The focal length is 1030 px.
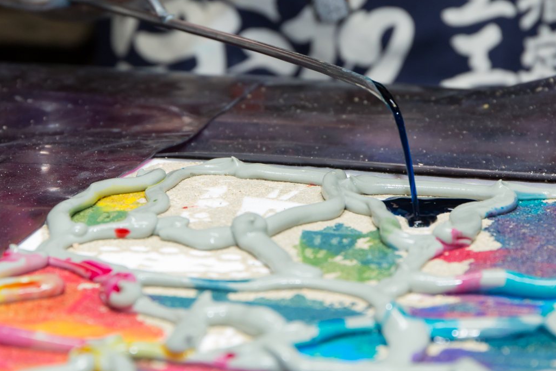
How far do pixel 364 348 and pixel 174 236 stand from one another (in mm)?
224

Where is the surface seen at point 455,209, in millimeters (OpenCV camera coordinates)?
(155, 21, 892)

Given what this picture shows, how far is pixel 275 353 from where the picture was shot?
657mm

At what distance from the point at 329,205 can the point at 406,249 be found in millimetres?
101

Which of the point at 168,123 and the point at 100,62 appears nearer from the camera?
the point at 168,123

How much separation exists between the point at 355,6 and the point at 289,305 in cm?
80

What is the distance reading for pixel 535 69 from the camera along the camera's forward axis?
142 centimetres

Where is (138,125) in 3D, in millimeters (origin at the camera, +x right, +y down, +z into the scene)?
(-154, -66, 1141)

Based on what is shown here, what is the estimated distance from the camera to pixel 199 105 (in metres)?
1.21

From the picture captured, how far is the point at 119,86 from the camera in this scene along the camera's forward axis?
1.30m

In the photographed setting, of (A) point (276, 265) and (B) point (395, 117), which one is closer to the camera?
(A) point (276, 265)

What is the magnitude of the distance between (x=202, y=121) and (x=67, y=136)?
147 millimetres

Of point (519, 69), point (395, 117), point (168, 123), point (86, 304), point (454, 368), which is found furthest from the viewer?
point (519, 69)

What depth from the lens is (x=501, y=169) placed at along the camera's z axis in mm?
984

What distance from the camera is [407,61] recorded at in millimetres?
1445

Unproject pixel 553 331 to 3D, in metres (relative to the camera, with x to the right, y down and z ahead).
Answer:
(0.18, 0.10, 0.69)

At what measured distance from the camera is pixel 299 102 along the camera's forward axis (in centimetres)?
122

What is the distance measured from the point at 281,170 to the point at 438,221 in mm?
171

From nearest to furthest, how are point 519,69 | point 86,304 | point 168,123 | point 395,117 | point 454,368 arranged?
point 454,368, point 86,304, point 395,117, point 168,123, point 519,69

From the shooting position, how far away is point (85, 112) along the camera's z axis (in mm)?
1189

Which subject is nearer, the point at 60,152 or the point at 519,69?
the point at 60,152

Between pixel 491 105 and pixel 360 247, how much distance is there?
397 millimetres

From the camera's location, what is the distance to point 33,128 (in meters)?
1.14
